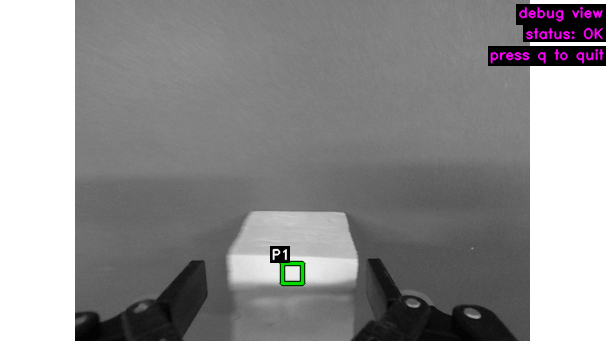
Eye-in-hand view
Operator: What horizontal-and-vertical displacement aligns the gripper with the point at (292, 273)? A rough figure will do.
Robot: right by 4 mm, up by 15 mm
